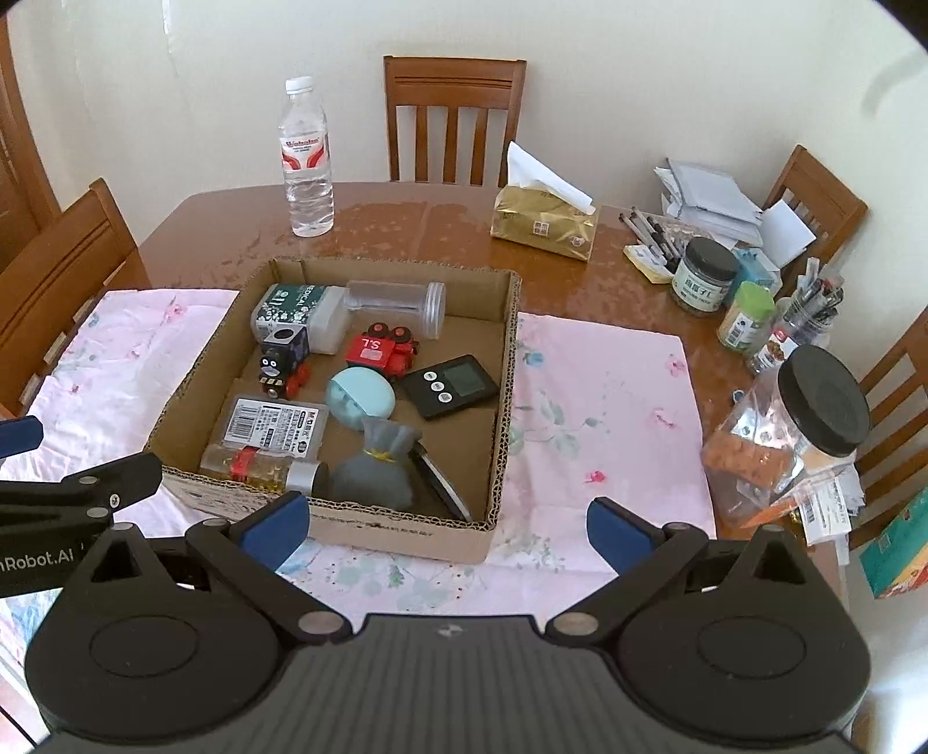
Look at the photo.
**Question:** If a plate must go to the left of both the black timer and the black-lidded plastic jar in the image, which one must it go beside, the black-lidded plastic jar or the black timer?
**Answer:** The black timer

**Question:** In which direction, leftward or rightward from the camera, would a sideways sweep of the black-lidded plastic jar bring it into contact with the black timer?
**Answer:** Leftward

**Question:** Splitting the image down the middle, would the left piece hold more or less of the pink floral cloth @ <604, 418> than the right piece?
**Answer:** Less

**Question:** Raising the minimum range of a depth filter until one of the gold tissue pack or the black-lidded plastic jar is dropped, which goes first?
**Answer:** The black-lidded plastic jar

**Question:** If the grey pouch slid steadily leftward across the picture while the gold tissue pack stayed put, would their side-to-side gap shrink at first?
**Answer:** No

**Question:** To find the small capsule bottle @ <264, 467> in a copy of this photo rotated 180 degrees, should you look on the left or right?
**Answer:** Right

